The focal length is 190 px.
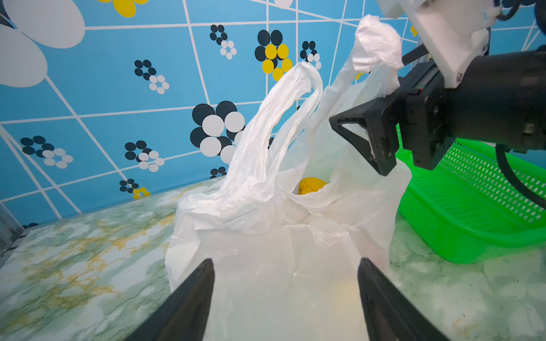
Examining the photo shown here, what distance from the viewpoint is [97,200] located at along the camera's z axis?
1.503 feet

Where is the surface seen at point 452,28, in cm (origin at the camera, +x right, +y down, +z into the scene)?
(11.1, -8.0, 12.7)

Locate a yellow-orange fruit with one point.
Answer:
[311,185]

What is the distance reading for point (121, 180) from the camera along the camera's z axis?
1.521ft

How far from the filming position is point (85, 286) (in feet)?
0.966

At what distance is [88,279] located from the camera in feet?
0.998

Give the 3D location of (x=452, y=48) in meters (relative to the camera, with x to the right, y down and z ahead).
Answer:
(0.112, -0.069, 0.127)

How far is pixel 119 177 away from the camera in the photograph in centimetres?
46.0

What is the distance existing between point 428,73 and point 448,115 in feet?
0.110

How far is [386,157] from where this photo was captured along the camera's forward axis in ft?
0.521

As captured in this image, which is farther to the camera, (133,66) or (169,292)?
(133,66)

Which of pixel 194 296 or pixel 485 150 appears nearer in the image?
pixel 194 296

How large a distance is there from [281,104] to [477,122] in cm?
16.3

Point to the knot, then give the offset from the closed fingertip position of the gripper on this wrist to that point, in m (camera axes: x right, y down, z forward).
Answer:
[377, 44], offset (0.064, -0.124, 0.038)

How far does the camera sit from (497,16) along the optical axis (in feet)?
0.382

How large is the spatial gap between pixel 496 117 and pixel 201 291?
0.621 feet

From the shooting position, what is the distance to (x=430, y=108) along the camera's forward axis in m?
0.134

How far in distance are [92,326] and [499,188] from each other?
723 mm

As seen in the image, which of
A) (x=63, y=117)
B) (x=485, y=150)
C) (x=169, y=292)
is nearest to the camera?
(x=169, y=292)
